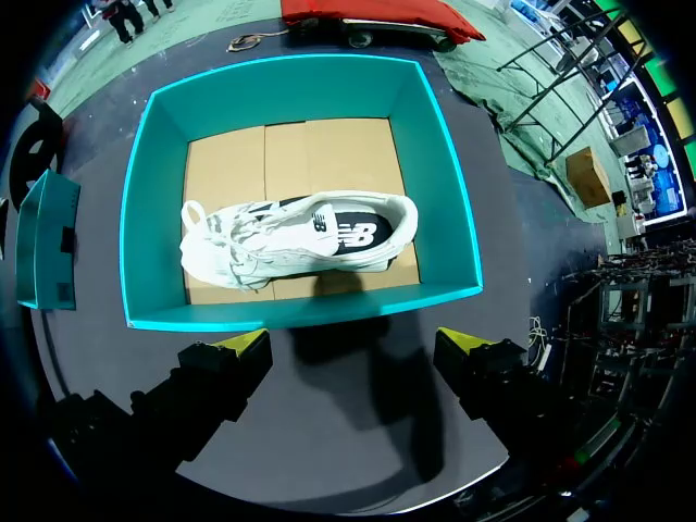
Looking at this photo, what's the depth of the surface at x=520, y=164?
The surface at x=520, y=164 sits about 141.1 cm away.
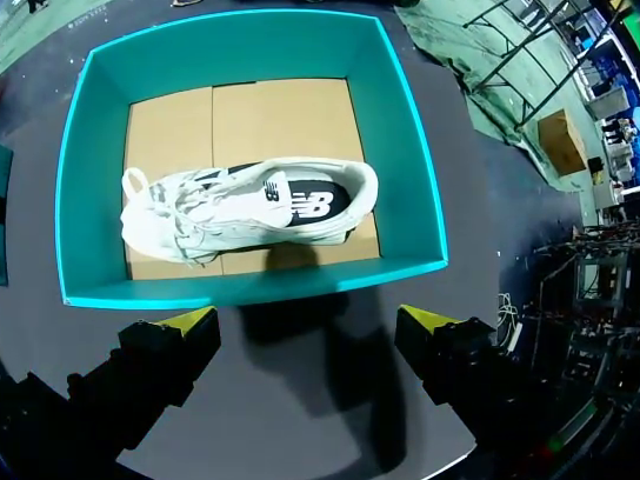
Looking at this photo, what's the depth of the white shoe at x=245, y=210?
The white shoe at x=245, y=210 sits about 22.1 cm away.
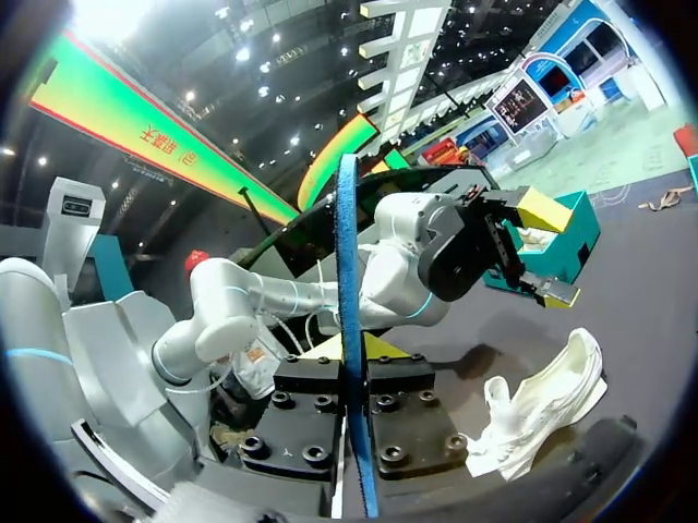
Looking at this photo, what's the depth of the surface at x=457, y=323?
The surface at x=457, y=323 sits about 66.4 cm away.
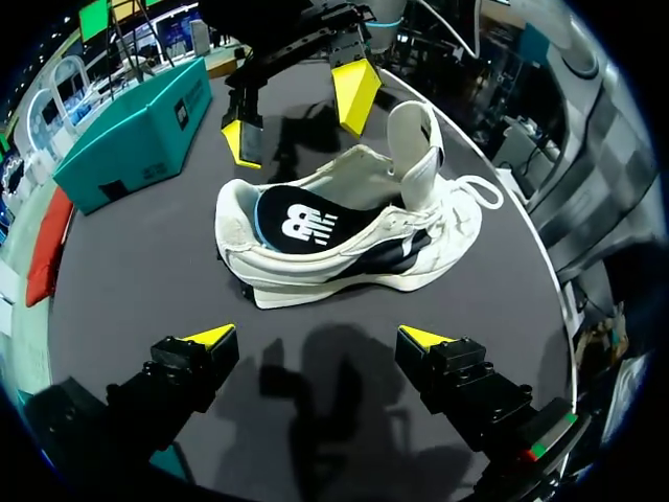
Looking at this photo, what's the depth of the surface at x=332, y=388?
The surface at x=332, y=388 sits about 18.1 cm away.
